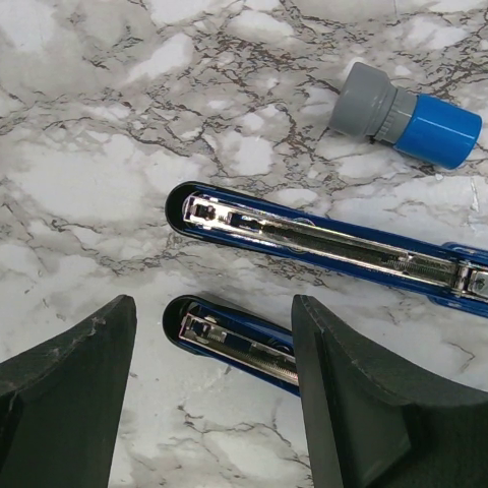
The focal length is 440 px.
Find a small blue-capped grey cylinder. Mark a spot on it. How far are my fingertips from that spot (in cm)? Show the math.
Where the fingertips would meet: at (215, 305), depth ≈ 14.9 cm
Small blue-capped grey cylinder: at (428, 127), depth ≈ 19.7 cm
Forward = object depth - fingertip depth = 19.7 - 14.9 = 4.8 cm
Right of the fingertips ≈ 9.4 cm
Down from the fingertips ≈ -7.3 cm
Distance = √(forward² + right² + down²) = √(4.8² + 9.4² + (-7.3)²) = 12.8 cm
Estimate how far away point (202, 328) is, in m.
0.22
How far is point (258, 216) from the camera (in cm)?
21.3
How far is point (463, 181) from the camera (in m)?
0.22
